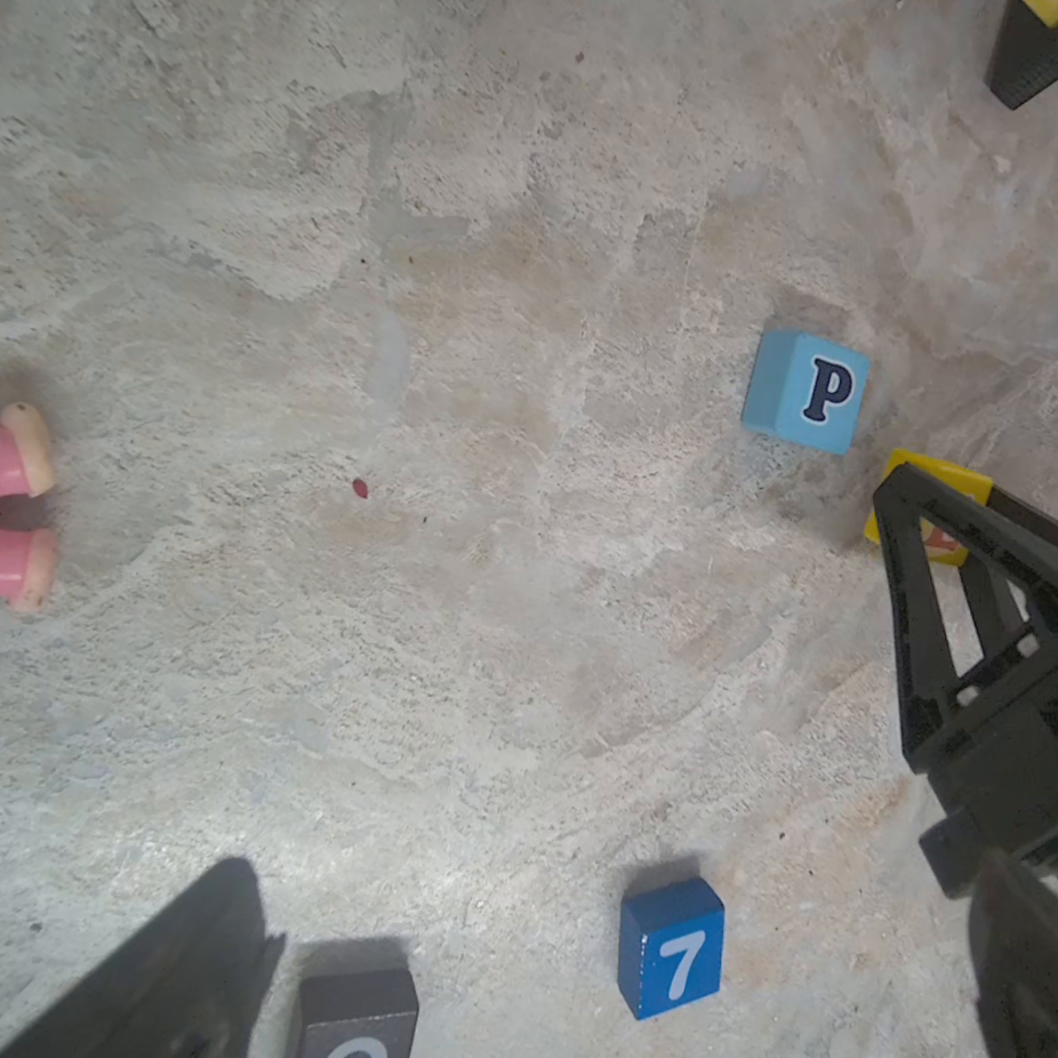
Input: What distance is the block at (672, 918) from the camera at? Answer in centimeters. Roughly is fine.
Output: 23 centimeters.
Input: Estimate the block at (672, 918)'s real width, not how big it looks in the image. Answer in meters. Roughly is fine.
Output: 0.03 meters.
